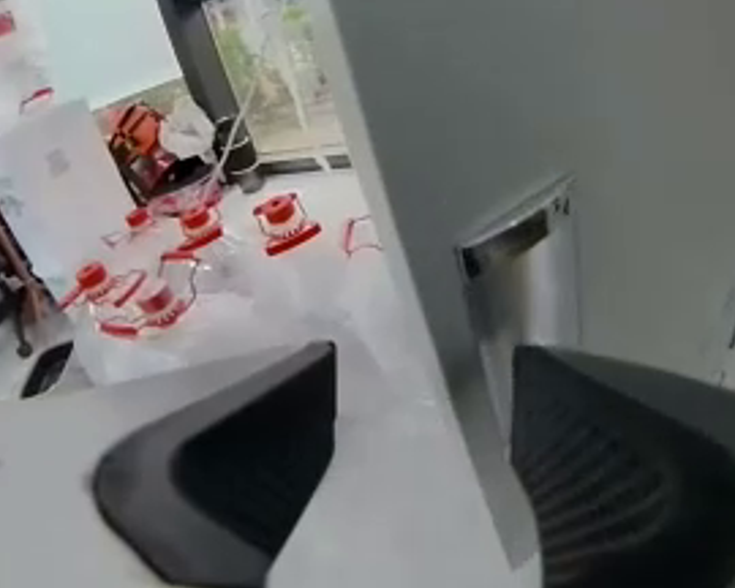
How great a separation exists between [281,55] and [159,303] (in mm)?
891

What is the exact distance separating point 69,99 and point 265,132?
66.7cm

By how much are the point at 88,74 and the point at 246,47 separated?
3.345 feet

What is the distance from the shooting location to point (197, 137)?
49.05 inches

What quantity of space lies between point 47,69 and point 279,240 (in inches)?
35.72

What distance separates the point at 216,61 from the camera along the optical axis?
1209mm

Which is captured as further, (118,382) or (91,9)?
(91,9)

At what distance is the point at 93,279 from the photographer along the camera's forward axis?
85.8 centimetres

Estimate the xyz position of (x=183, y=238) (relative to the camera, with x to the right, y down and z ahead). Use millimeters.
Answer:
(-449, -116, 976)

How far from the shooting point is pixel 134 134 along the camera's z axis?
114.9 centimetres

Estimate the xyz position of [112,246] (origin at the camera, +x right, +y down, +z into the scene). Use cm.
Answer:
(-69.6, -9.0, 105.8)

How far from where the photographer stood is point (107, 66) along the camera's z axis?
147.6 cm

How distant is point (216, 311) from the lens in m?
0.745

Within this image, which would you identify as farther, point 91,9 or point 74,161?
point 91,9

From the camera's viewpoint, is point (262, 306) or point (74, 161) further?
point (74, 161)

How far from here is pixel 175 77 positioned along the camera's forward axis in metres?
1.355

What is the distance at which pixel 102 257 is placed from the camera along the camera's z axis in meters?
1.045

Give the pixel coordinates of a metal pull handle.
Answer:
(521, 259)
